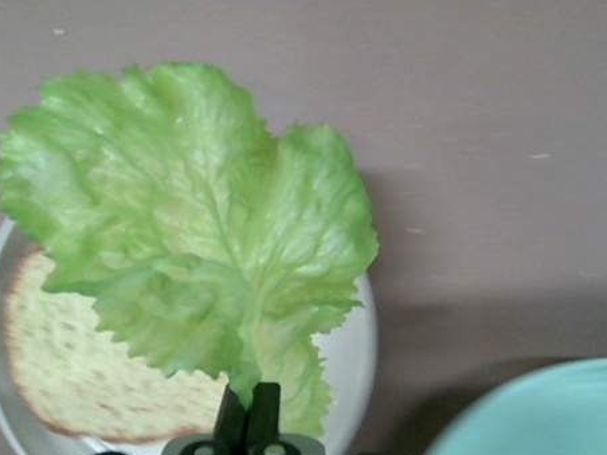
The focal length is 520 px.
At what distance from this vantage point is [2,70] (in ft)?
0.957

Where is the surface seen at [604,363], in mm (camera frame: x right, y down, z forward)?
(131, 59, 227)

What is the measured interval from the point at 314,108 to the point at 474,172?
3.40 inches

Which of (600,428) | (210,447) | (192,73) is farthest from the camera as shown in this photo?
(600,428)

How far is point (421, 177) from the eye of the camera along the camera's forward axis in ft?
0.857

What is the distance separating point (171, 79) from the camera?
0.472 ft

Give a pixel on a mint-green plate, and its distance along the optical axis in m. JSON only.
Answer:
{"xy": [582, 452], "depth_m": 0.244}

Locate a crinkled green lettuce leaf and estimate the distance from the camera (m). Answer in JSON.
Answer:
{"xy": [192, 211], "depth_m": 0.140}

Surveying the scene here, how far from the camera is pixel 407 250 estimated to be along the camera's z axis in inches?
10.29

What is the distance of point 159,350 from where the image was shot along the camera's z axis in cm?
13.8

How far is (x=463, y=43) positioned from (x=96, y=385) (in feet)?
0.802

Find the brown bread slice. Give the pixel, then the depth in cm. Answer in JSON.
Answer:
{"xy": [86, 365], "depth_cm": 24.2}

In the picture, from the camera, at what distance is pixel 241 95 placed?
0.146m

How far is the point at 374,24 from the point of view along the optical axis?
10.46 inches

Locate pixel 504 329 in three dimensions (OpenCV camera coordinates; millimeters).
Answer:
(97, 50, 254)

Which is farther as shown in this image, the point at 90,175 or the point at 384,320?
the point at 384,320

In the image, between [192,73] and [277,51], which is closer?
[192,73]

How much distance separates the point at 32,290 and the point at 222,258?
0.160 meters

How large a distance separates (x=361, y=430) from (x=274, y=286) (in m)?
0.148

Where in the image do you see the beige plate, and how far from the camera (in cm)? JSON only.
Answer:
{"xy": [353, 359], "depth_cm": 24.2}

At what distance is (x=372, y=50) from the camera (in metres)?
0.265
